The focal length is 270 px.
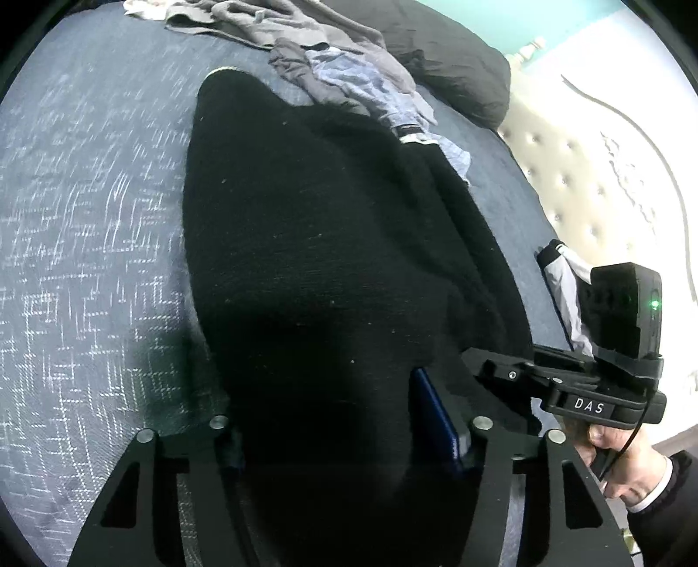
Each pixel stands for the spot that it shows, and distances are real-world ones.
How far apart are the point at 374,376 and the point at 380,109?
0.865 feet

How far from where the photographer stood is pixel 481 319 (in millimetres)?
167

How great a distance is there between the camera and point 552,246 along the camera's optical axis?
465mm

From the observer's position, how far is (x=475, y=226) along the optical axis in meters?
0.192

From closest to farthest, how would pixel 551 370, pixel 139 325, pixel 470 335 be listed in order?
pixel 139 325
pixel 551 370
pixel 470 335

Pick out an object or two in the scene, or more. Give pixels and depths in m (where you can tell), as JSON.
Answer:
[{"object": "dark pillow", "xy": [449, 66]}, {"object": "cream tufted headboard", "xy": [589, 175]}, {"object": "black knitted garment", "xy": [327, 240], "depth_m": 0.112}, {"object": "blue-grey patterned bed cover", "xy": [87, 262]}]

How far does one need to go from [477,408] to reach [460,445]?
0.083 meters

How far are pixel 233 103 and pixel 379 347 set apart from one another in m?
0.172

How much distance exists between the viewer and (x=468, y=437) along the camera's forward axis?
0.228 ft

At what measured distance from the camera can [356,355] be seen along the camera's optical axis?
0.326ft

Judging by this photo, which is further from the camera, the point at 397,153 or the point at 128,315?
the point at 397,153

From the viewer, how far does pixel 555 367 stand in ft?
0.537

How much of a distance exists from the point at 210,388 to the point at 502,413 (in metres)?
0.170

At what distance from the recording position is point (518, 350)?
0.562 ft

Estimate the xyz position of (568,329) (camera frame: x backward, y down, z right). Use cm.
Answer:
(-40.9, 7.4, 45.3)

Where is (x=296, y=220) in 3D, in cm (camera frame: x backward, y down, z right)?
(-11.1, -3.2, -2.2)

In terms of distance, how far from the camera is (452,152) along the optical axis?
322 millimetres

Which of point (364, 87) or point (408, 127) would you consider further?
point (364, 87)
